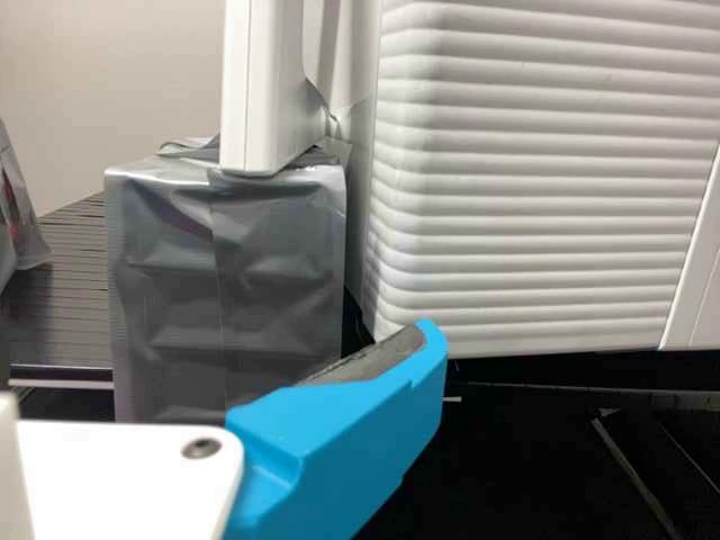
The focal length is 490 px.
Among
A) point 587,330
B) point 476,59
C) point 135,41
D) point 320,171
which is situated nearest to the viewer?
point 476,59

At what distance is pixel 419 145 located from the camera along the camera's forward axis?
17.1cm

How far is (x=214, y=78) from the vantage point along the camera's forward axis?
2.765 feet

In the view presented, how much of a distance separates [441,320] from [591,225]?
0.068 m

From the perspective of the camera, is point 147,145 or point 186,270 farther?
point 147,145

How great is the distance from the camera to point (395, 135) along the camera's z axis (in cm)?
17.7

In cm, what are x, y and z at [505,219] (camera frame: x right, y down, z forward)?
(5.5, -1.9, 18.5)

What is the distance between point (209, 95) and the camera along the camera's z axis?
33.58 inches

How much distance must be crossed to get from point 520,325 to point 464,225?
5.1 cm

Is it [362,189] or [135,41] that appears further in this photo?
[135,41]

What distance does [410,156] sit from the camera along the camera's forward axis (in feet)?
0.568

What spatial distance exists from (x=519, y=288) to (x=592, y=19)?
3.81 inches

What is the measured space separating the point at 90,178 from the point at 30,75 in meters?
0.193

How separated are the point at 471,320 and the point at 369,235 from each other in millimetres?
56

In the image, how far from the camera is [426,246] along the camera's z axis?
0.602 ft

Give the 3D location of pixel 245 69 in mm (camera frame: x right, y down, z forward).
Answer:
(-39, -69, 170)

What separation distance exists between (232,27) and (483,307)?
13.8 centimetres

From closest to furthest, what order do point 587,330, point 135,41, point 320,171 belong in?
point 320,171
point 587,330
point 135,41

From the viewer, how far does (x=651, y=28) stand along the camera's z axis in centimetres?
17.0

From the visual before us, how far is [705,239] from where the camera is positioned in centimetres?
20.2

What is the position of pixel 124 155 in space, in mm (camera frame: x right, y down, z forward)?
(-431, -212, 910)

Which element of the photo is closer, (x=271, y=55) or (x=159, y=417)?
(x=271, y=55)

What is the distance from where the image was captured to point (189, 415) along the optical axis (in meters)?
0.219
